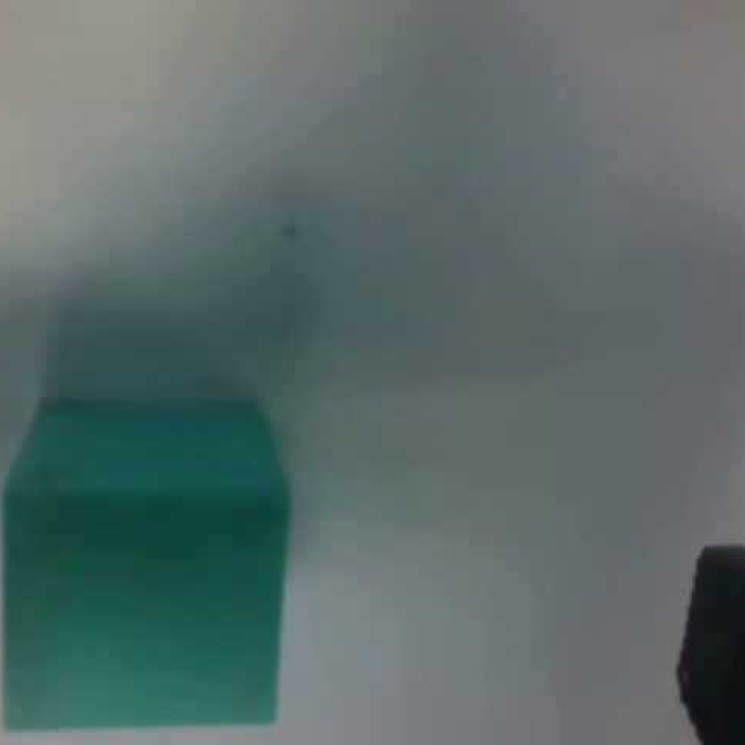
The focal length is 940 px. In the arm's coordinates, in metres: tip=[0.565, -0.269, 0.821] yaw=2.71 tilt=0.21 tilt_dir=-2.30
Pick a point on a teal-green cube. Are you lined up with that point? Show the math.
Teal-green cube: pixel (145, 508)
Spot straight below the gripper: (266, 555)
Gap right in the picture: about -0.018 m
Gap up in the picture: about 0.007 m
Picture right, in the arm's axes = (cos(yaw), sin(yaw)) = (cos(2.71), sin(2.71)) = (-0.908, 0.418)
Picture up, in the arm's axes = (-sin(yaw), cos(yaw)) = (-0.418, -0.908)
Move = gap right * picture right + gap up * picture up = -0.018 * (-0.908, 0.418) + 0.007 * (-0.418, -0.908) = (0.013, -0.014) m
New position = tip + move = (0.565, -0.269) + (0.013, -0.014) = (0.578, -0.283) m
Length of the move = sqrt(0.013^2 + (-0.014)^2) = 0.019 m
Lined up (within 0.02 m)? 0.019 < 0.02, so yes
